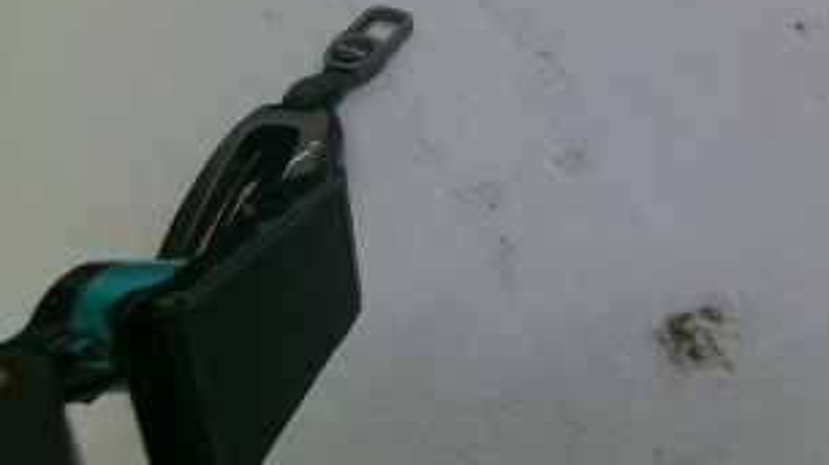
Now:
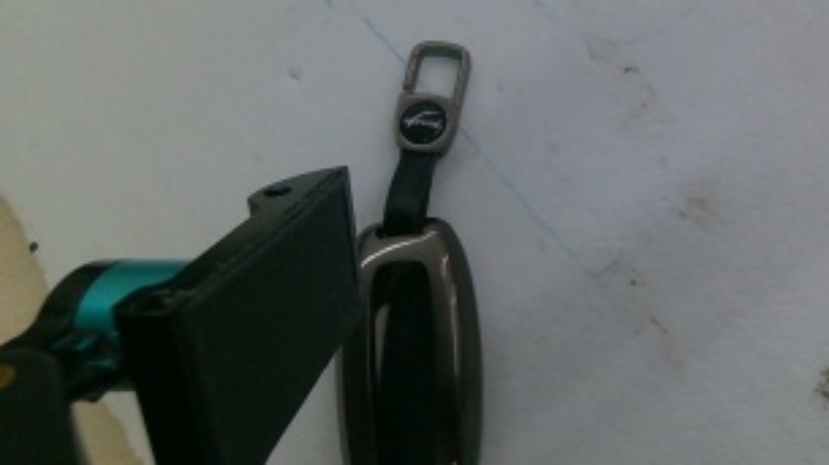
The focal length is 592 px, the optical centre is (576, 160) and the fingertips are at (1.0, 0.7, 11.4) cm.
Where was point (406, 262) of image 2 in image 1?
[283, 126]
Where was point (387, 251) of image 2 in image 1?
[272, 117]
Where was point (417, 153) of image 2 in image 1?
[337, 69]
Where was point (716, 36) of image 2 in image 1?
[629, 45]
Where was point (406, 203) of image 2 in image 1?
[306, 93]
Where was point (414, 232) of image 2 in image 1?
[304, 109]
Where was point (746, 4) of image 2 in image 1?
[662, 28]
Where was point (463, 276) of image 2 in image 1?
[334, 159]
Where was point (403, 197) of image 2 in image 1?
[306, 90]
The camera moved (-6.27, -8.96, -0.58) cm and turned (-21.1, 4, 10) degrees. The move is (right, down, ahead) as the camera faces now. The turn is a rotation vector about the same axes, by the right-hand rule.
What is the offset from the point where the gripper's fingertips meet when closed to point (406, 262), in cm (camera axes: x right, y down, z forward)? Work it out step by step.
Same point in image 1: (283, 126)
Lens distortion: small
With the camera's turn undone = (283, 126) rotated by (21.1, -4, -10) degrees = (181, -49)
Shift in y = -49 - 262 = -311 px
Pixels from centre = -49 - 160 = -209 px
Depth = (focal length * move down - pixels from centre * move ahead) / shift = (592 * (-8.96) - (-209) * (-0.58)) / (-311) = (-5304.32 - 121.22) / (-311) = -5425.54 / (-311) = 17.4 cm
Right of the camera = (x - centre x) * depth / focal length = (406 - 576) * 17.4 / 592 = -5.0 cm
Down from the camera = (y - centre y) * depth / focal length = (262 - 160) * 17.4 / 592 = 3.0 cm
From the fingertips = (right, down, depth) - fingertips = (-5.0, 3.0, 17.4) - (1.0, 0.7, 11.4) = (-6.0, 2.3, 6.0) cm
Between the fingers? no
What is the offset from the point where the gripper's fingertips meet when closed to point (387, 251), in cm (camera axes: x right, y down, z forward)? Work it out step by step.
Same point in image 1: (272, 117)
Lens distortion: small
With the camera's turn undone = (272, 117) rotated by (21.1, -4, -10) degrees = (165, -57)
Shift in y = -57 - 251 = -308 px
Pixels from centre = -57 - 160 = -217 px
Depth = (focal length * move down - pixels from centre * move ahead) / shift = (592 * (-8.96) - (-217) * (-0.58)) / (-308) = (-5304.32 - 125.86) / (-308) = -5430.18 / (-308) = 17.6 cm
Right of the camera = (x - centre x) * depth / focal length = (387 - 576) * 17.6 / 592 = -5.6 cm
Down from the camera = (y - centre y) * depth / focal length = (251 - 160) * 17.6 / 592 = 2.7 cm
From the fingertips = (right, down, depth) - fingertips = (-5.6, 2.7, 17.6) - (1.0, 0.7, 11.4) = (-6.6, 2.0, 6.2) cm
Between the fingers? no
